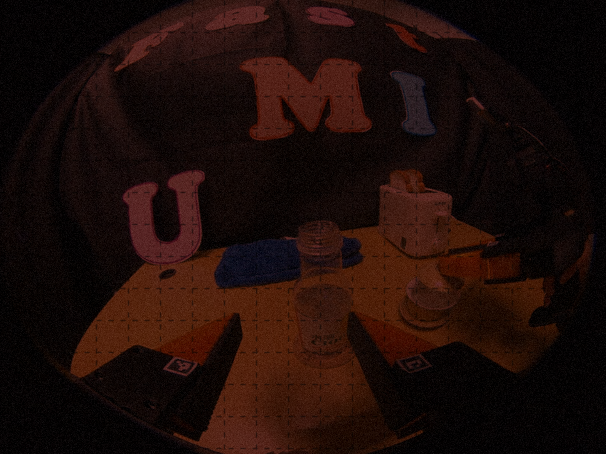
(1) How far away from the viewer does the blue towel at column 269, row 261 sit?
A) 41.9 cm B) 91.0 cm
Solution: A) 41.9 cm
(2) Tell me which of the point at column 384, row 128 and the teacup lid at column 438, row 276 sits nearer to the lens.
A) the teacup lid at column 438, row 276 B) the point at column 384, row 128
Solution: A) the teacup lid at column 438, row 276
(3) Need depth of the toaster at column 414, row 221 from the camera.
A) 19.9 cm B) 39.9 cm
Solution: B) 39.9 cm
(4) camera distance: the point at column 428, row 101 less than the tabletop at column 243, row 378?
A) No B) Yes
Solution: A) No
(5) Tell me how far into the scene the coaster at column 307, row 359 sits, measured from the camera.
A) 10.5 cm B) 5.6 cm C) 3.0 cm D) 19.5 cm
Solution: D) 19.5 cm
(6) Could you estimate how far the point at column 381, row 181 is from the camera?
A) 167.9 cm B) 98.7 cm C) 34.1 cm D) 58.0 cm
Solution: D) 58.0 cm
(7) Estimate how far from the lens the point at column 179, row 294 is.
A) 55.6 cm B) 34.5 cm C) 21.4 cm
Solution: B) 34.5 cm
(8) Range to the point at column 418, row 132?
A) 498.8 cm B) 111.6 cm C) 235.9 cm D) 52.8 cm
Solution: D) 52.8 cm
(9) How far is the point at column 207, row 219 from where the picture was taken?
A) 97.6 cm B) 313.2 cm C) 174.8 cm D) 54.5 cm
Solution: D) 54.5 cm
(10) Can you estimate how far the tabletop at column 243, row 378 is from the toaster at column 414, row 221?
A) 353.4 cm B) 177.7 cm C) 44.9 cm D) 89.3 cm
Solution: C) 44.9 cm
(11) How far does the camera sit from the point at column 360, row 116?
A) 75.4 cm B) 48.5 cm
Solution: B) 48.5 cm
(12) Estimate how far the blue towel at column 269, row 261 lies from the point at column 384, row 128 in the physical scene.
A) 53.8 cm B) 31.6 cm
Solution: A) 53.8 cm
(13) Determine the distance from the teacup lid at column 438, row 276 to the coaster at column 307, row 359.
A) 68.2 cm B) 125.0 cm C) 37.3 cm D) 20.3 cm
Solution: D) 20.3 cm
